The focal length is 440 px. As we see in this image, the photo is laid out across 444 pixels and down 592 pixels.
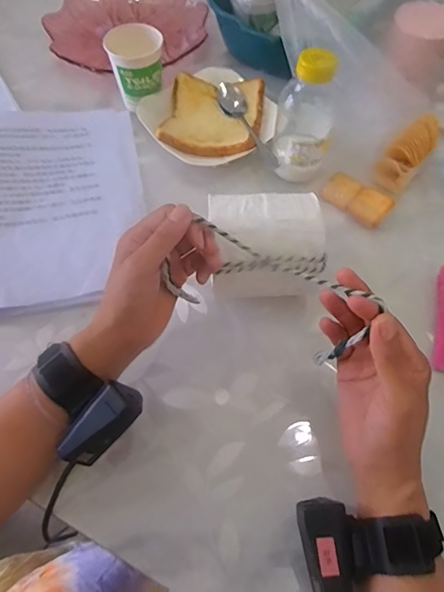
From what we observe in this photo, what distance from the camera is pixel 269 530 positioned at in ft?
1.18

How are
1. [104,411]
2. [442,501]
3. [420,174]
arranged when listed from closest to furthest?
[104,411] < [442,501] < [420,174]

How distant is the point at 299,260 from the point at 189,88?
33.3 cm

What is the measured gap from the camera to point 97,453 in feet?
1.13

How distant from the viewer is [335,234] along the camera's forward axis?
20.17 inches

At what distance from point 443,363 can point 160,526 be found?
297 millimetres

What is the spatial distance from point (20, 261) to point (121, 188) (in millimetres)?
147

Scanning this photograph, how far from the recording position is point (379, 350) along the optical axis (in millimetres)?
307

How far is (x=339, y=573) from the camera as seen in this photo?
1.011 ft

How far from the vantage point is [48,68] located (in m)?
0.66

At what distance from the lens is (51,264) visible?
1.543ft

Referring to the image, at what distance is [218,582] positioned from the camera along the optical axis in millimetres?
345

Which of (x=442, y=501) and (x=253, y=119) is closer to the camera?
(x=442, y=501)

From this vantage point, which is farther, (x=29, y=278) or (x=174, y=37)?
(x=174, y=37)

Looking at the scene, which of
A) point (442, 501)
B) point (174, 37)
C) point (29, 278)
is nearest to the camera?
point (442, 501)

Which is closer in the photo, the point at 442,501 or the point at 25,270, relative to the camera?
the point at 442,501

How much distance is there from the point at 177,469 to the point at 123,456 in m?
0.05

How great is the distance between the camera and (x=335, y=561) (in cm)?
31.0

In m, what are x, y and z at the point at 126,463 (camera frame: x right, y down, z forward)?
(-0.083, 0.146, 0.385)

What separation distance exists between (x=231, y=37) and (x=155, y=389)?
1.754 feet

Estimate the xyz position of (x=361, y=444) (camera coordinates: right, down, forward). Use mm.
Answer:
(104, 111, 329)

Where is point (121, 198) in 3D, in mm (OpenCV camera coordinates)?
(-120, -116, 531)

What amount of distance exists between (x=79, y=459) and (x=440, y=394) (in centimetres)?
32.2
